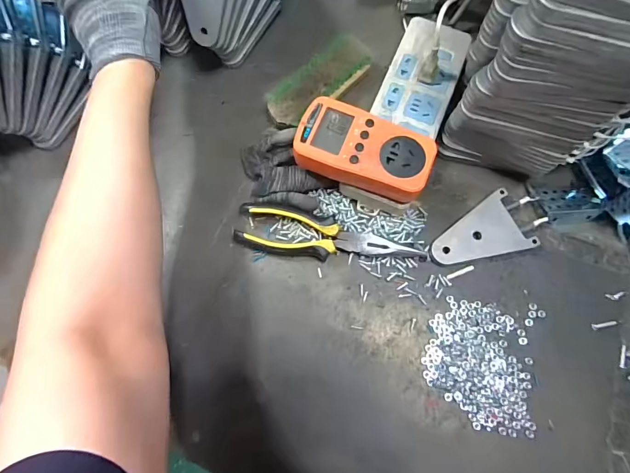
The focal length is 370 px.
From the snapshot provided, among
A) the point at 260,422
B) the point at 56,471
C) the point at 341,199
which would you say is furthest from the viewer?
the point at 341,199

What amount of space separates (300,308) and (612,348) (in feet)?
1.00

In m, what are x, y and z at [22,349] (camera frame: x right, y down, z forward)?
(-0.182, 0.070, 0.228)

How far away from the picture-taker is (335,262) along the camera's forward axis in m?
0.39

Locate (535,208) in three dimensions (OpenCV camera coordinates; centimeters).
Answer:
(23.8, -3.1, 39.4)

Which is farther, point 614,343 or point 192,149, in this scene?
point 192,149

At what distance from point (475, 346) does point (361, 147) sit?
0.22 metres

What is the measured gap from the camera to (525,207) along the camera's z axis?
15.59 inches

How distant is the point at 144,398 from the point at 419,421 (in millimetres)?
249

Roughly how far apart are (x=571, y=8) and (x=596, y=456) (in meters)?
0.37

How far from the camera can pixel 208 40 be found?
393mm

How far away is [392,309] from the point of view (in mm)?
374

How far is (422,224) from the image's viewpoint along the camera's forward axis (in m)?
0.39

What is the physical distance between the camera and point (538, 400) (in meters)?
0.35

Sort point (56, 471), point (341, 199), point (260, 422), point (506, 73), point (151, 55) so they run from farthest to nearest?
1. point (341, 199)
2. point (260, 422)
3. point (151, 55)
4. point (506, 73)
5. point (56, 471)

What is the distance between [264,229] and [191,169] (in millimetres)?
116

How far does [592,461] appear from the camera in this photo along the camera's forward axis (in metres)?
0.33

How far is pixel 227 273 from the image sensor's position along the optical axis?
0.39 meters

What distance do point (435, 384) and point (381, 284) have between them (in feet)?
0.35

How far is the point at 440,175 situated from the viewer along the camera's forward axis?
0.42 meters

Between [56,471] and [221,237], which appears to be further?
[221,237]

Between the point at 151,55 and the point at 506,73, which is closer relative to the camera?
the point at 506,73

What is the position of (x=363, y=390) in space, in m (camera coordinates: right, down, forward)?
(0.047, 0.150, 0.356)
